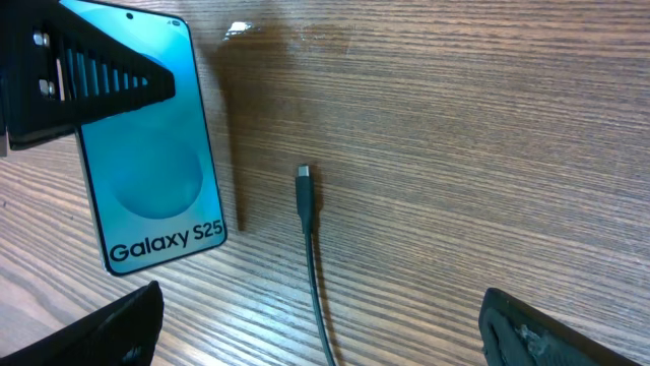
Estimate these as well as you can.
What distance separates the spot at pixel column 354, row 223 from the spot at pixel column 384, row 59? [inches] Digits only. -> 3.7
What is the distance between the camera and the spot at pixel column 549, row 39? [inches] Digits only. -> 5.9
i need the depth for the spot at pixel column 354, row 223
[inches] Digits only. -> 7.5
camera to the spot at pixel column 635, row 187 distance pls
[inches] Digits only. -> 5.6
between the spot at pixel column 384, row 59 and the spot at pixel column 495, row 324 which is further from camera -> spot at pixel column 384, row 59
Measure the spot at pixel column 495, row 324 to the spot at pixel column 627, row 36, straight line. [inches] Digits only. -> 5.6
